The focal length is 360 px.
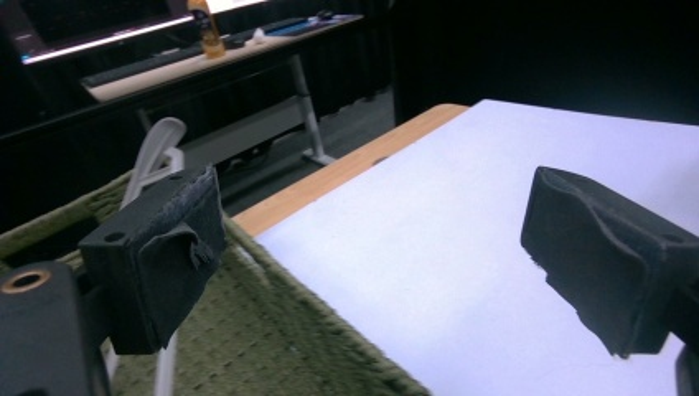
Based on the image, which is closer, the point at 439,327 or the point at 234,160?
the point at 439,327

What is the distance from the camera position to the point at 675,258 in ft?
0.195

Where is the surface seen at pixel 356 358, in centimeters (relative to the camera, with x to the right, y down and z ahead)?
(0.3, 6.9, 15.3)

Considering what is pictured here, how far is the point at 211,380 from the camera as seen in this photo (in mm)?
277

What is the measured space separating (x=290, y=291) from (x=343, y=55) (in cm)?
243.3

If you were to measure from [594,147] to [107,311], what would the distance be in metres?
0.549

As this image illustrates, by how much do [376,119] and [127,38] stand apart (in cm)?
147.0

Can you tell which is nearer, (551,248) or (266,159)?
(551,248)

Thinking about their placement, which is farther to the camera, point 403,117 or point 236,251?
point 403,117

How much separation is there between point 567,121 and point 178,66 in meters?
1.165

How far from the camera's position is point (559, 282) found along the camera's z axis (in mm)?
83

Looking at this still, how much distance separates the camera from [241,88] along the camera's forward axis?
1738 millimetres

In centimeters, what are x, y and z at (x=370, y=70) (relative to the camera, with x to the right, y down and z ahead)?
(14.8, -93.0, 259.5)

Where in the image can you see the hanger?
(155, 136)

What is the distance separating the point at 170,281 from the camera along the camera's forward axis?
7.4cm

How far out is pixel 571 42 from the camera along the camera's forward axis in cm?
90.4

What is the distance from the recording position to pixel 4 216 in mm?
1386

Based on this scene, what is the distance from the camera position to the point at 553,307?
0.283m

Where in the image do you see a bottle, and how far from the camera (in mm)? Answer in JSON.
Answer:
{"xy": [203, 25], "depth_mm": 1153}
